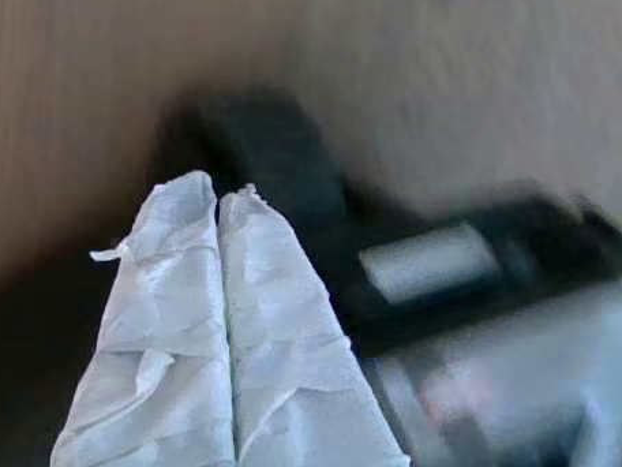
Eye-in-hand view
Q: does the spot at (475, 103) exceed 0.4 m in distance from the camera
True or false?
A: true
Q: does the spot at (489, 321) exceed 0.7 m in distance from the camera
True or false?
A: false
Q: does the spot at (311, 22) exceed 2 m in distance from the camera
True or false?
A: false
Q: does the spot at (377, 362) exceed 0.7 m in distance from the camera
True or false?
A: false
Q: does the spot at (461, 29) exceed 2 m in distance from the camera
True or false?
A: false
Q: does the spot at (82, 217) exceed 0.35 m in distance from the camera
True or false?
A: true
